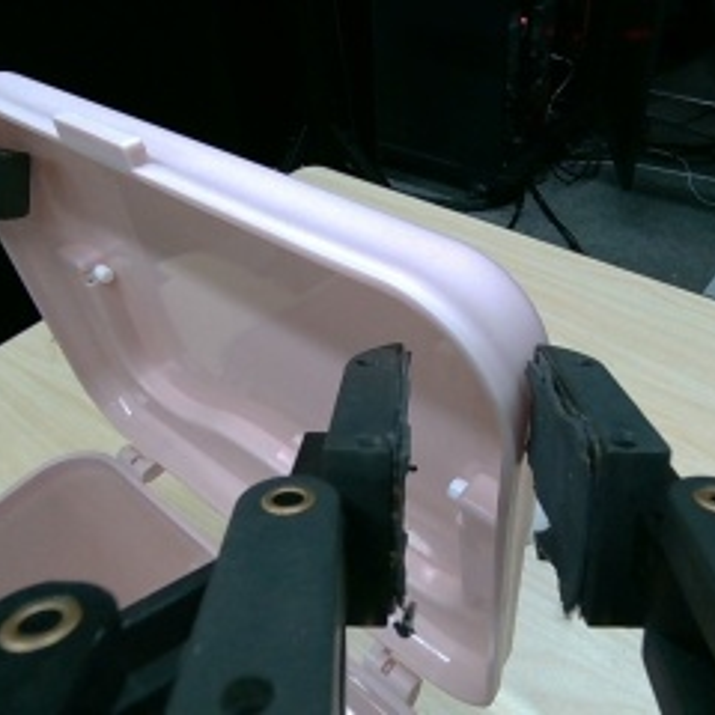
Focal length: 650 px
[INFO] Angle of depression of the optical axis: 43 deg
